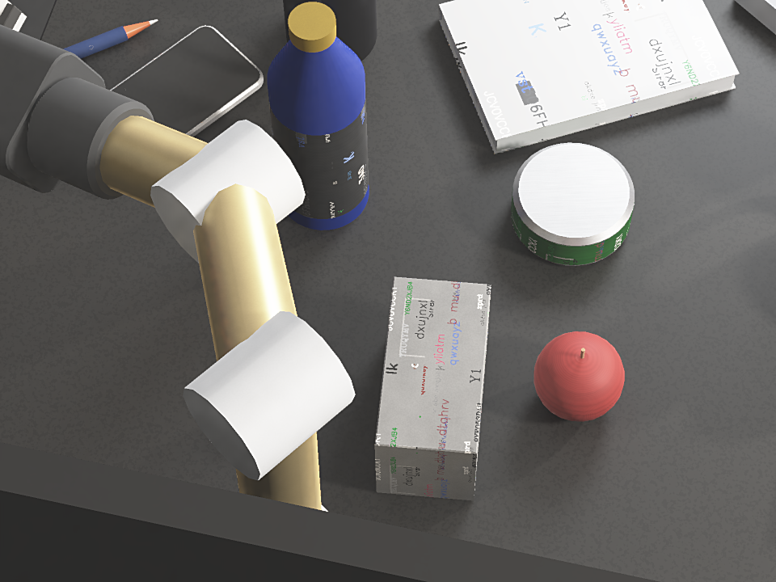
camera range to the bottle at column 321, row 118 = 4.2 feet
the marker at column 107, row 40/the point at column 464, row 466 closer to camera = The point at column 464, row 466
line length the can at column 572, row 204 to the marker at column 107, row 40 = 1.2 feet
